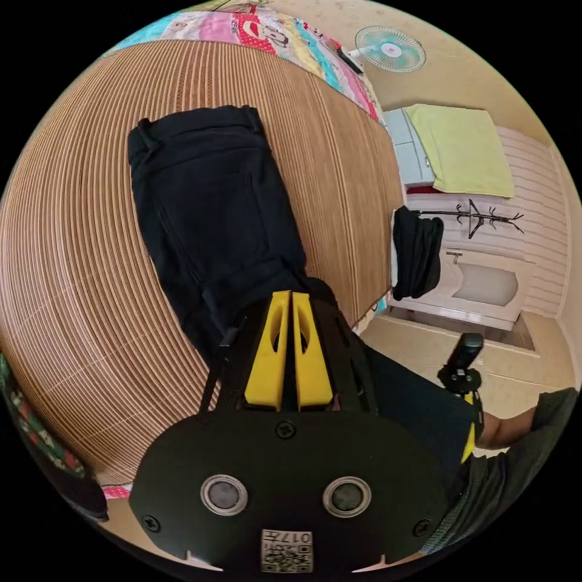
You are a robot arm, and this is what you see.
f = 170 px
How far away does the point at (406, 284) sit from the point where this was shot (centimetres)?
59.5 cm

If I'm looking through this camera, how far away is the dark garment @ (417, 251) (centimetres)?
50.7 cm

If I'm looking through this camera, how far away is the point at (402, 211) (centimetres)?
50.9 cm

